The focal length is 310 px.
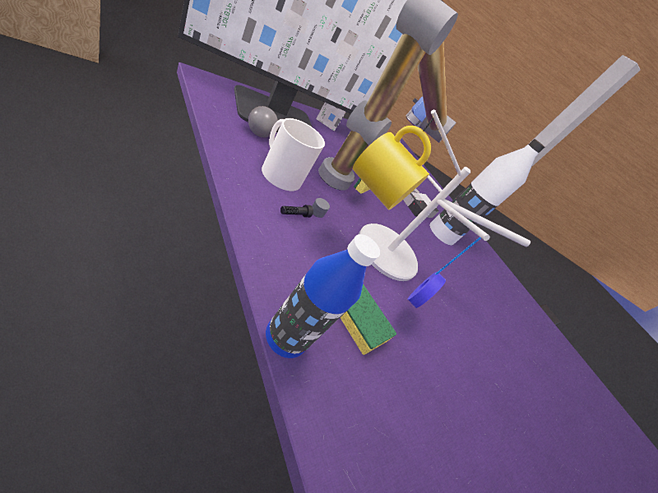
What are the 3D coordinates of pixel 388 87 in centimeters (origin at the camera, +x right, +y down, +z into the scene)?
(11.2, -30.0, 58.7)

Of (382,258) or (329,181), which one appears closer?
(382,258)

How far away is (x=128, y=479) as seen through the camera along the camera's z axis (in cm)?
72.2

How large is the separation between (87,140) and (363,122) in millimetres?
1267

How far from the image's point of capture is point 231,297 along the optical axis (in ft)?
3.807

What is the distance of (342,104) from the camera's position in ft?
2.822

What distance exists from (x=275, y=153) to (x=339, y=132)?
0.451 metres

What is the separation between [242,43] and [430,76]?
415 millimetres

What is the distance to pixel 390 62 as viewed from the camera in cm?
56.6

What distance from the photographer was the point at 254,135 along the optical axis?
72.6 centimetres

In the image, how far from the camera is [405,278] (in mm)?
634

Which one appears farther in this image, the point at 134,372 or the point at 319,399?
the point at 134,372

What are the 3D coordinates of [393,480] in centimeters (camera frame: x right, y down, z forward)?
(7.7, 28.0, 37.2)

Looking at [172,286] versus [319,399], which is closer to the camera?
[319,399]

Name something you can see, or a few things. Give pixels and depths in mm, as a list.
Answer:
- mug [291, 154]: 588 mm
- ball [261, 121]: 684 mm
- monitor [298, 47]: 723 mm
- bottle [321, 298]: 323 mm

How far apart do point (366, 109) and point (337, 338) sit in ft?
1.508

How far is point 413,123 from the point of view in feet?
3.615

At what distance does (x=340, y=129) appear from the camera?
102.0cm
